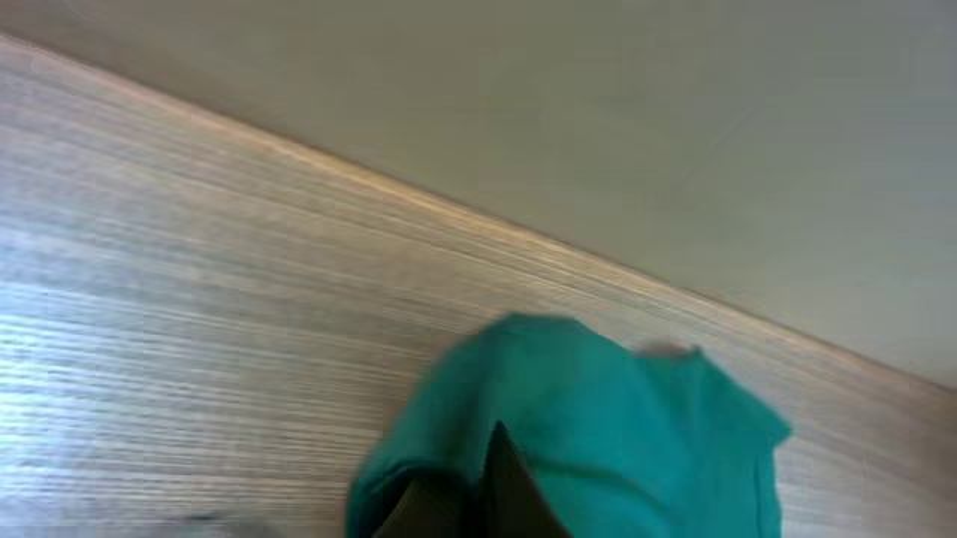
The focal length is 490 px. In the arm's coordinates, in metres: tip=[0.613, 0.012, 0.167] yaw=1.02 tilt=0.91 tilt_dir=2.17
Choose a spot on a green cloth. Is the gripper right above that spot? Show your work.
Green cloth: at (646, 440)
Going straight down, the gripper lands at: (312, 443)
Error right in the picture ≈ 0.227 m
Error up in the picture ≈ 0.005 m
Picture right, in the arm's axes = (cos(yaw), sin(yaw)) = (cos(1.02), sin(1.02)) = (0.523, 0.852)
Picture up, in the arm's axes = (-sin(yaw), cos(yaw)) = (-0.852, 0.523)
Move = error right × picture right + error up × picture up = 0.227 × (0.523, 0.852) + 0.005 × (-0.852, 0.523) = (0.114, 0.196) m
Goal = tip + move = (0.613, 0.012) + (0.114, 0.196) = (0.727, 0.208) m
Length of the move = √(0.114² + 0.196²) = 0.227 m
Lined up (within 0.02 m)? 0.227 ≥ 0.02, so no
